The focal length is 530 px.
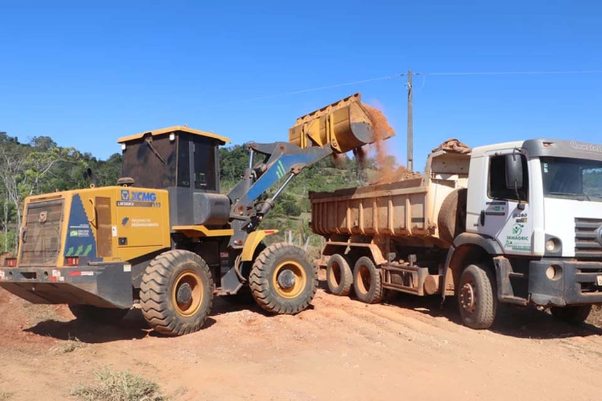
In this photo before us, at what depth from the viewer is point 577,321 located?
8.47m

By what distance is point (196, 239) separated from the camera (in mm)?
9133

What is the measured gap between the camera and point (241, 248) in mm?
9578

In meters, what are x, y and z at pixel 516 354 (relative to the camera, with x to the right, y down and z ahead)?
(2.71, 1.94, 6.64)

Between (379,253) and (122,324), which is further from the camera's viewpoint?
(379,253)

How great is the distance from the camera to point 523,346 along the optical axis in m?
7.07

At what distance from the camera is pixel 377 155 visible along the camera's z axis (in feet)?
36.4

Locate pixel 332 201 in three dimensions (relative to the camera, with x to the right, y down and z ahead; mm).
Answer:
(755, 22, 12617)

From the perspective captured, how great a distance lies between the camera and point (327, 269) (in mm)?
12852

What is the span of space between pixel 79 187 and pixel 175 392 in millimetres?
18545

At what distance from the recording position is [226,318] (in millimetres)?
9266

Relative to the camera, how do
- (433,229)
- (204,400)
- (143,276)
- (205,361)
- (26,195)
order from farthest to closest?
(26,195) → (433,229) → (143,276) → (205,361) → (204,400)

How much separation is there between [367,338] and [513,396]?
2.81 metres

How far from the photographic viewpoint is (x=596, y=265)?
23.8 ft

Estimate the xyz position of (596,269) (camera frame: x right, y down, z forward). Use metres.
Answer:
(4.10, 0.96, 7.33)

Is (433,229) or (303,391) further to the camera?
(433,229)

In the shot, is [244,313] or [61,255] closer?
[61,255]

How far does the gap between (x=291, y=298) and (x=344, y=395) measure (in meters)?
4.56

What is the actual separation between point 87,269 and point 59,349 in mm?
1090

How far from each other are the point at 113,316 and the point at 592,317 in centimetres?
803

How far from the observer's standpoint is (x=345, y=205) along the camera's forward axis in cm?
1201

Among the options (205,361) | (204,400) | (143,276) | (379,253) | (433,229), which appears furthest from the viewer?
(379,253)

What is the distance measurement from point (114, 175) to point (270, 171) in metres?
19.6
